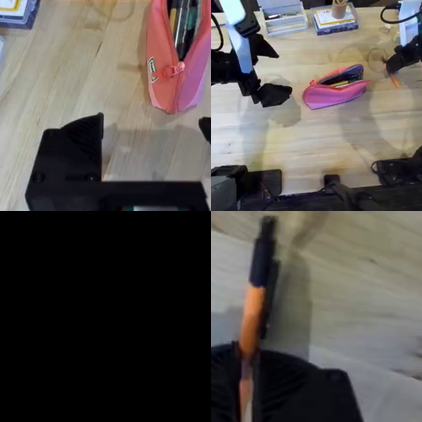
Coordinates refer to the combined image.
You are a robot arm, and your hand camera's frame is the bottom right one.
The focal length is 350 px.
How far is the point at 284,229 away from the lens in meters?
0.176

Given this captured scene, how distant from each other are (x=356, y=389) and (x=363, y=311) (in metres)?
0.053

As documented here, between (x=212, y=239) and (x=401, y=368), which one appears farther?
(x=401, y=368)

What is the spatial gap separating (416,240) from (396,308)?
3.7 centimetres

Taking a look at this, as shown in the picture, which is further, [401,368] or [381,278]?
[401,368]

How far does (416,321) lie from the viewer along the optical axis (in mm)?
205

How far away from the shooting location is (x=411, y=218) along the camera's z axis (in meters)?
0.179

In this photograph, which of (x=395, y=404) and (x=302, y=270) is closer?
(x=302, y=270)

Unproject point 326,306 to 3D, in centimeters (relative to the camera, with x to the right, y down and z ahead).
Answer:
(0.5, -0.6, 19.7)

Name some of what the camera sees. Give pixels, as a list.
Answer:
- orange pen (255,299)

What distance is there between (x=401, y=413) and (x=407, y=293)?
0.271 feet

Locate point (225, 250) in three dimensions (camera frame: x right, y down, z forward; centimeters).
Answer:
(-4.7, -3.5, 17.8)

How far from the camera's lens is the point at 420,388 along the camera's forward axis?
22.7cm

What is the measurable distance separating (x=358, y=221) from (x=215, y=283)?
0.261 ft

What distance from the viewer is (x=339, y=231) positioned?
179mm

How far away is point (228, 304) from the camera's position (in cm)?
19.2

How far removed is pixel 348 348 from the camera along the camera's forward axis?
210mm

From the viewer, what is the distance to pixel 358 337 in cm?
20.7
